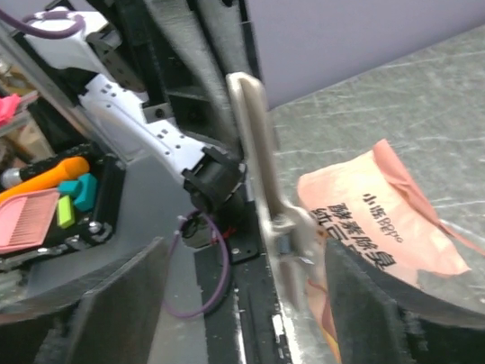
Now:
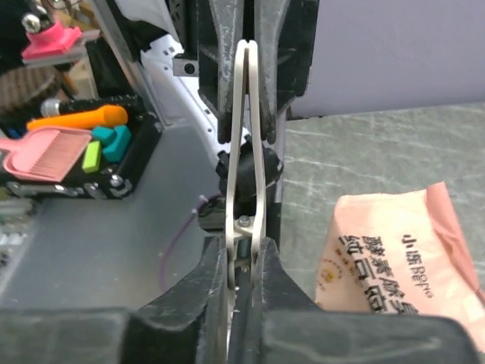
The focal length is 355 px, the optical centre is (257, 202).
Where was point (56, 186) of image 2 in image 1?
[39, 250]
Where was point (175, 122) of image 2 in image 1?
[135, 156]
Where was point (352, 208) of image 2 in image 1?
[312, 185]
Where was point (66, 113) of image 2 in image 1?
[28, 179]
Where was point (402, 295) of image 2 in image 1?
[375, 246]
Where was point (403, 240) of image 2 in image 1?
[364, 199]
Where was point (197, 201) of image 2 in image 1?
[177, 222]
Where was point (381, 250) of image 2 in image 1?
[348, 213]
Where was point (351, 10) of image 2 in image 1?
[264, 6]
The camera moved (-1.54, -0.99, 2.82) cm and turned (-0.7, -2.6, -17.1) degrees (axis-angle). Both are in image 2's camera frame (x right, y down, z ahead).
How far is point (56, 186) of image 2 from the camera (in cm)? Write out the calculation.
Match in image 1: (39, 250)
Lens distortion: small
Corrected for the turn = (39, 250) rotated by (0.7, 2.6, 17.1) degrees = (57, 182)
Disparity in y = 182 - 186 = -4 px, too small to triangulate
Depth by eye ≈ 66.5 cm
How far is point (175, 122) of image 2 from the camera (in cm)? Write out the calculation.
Match in image 1: (135, 156)
Lens distortion: small
Corrected for the turn = (135, 156) rotated by (0.7, 2.6, 17.1) degrees = (171, 121)
Disparity in x = 171 - 175 = -4 px, too small to triangulate
Depth by eye ≈ 82.6 cm
